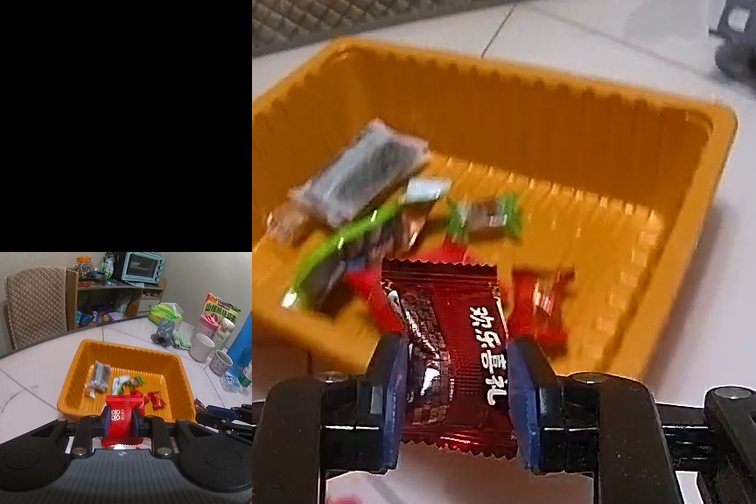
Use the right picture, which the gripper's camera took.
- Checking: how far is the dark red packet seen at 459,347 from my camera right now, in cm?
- 14 centimetres
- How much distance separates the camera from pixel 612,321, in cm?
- 32 centimetres
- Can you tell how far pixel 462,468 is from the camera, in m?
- 0.28 metres
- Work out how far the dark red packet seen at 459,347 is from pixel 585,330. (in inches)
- 7 inches
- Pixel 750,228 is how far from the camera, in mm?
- 362 millimetres
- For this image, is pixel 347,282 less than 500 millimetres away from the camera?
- Yes
